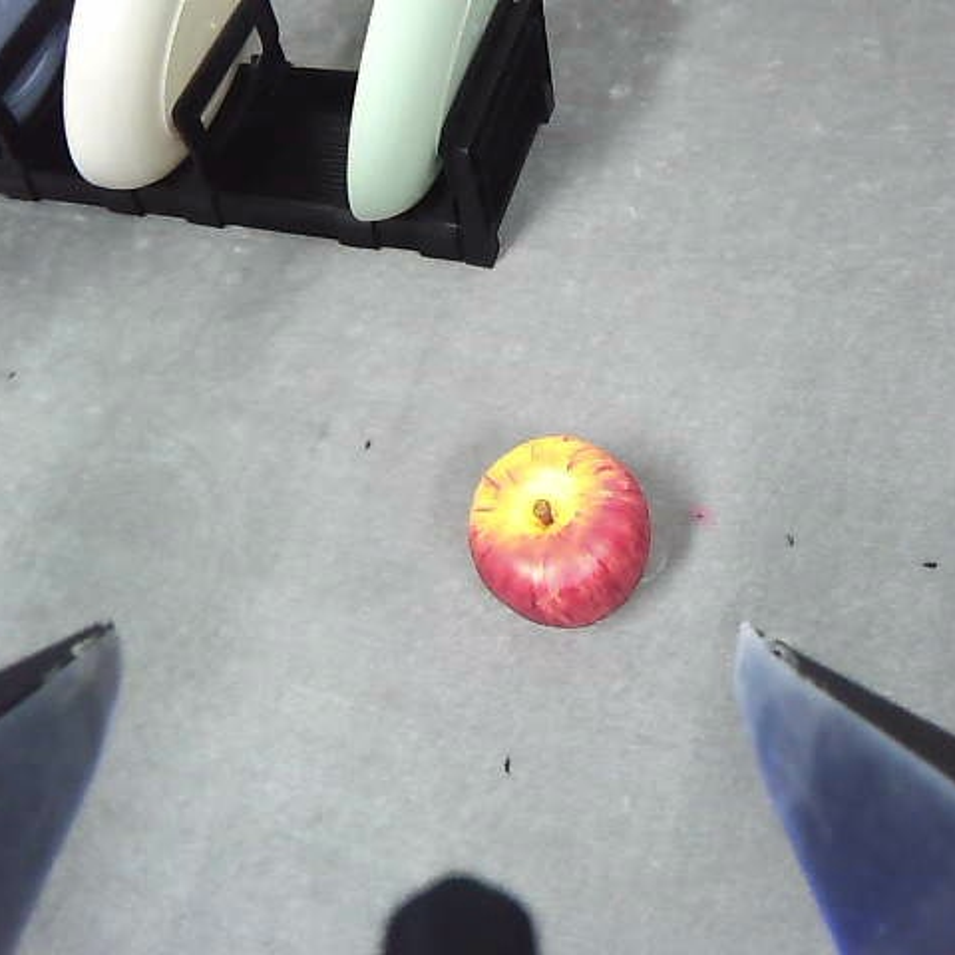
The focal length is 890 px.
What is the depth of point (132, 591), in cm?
42.1
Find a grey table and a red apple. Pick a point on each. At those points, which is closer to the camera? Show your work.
Grey table: at (295, 536), depth ≈ 41.9 cm
Red apple: at (564, 532), depth ≈ 33.0 cm
Depths: 33.0 < 41.9
Closer: red apple
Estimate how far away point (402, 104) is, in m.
0.362
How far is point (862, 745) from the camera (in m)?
0.104
